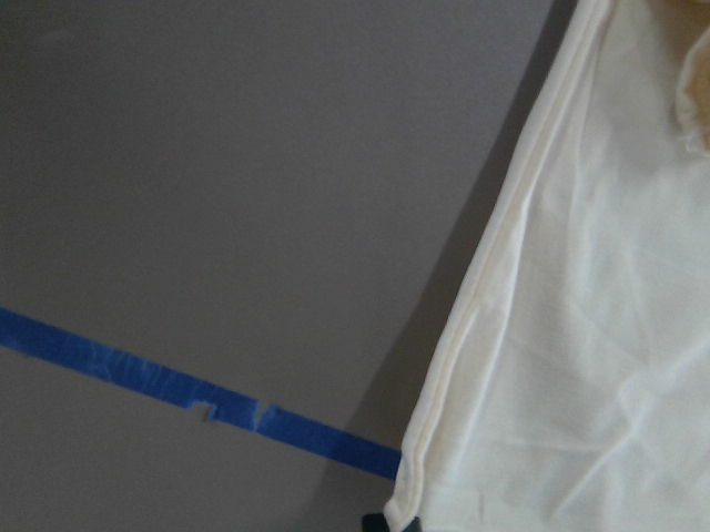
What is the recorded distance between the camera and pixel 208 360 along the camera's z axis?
15.1 cm

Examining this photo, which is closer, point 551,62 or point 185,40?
point 185,40

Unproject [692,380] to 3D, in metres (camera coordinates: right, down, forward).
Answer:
(0.122, 0.040, 0.186)

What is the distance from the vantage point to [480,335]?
0.166m

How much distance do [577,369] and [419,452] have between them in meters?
0.061

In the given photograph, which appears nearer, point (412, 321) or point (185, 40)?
point (185, 40)

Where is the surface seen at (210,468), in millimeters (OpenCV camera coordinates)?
(-44, 60, 156)

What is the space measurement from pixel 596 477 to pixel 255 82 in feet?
0.568

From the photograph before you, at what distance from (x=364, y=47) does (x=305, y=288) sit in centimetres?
7.2

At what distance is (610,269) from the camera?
174 mm

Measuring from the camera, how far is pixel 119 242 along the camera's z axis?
0.466 ft

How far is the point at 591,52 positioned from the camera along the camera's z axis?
0.162 m

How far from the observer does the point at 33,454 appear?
0.145 m

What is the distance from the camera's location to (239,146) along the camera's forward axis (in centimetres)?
14.5

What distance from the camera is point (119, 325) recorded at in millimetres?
145

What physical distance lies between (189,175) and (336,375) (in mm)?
73

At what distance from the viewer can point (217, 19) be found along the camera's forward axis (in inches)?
5.47

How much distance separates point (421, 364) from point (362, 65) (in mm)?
92

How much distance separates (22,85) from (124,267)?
0.053 meters

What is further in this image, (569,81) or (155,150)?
(569,81)

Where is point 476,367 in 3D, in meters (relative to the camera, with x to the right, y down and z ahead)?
(0.039, 0.032, 0.167)
